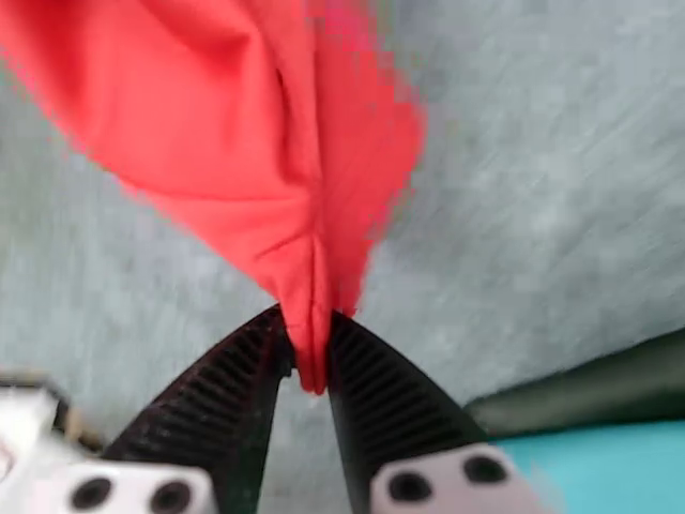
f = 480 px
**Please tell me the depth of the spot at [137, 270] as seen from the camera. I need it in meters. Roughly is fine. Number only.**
0.19

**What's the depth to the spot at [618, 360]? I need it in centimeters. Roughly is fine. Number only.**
18

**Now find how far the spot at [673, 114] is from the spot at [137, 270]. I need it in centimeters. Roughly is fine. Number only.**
19

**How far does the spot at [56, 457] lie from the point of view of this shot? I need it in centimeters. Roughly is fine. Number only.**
22

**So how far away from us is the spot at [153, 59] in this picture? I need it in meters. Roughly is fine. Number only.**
0.14

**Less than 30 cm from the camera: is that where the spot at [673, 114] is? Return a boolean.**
True

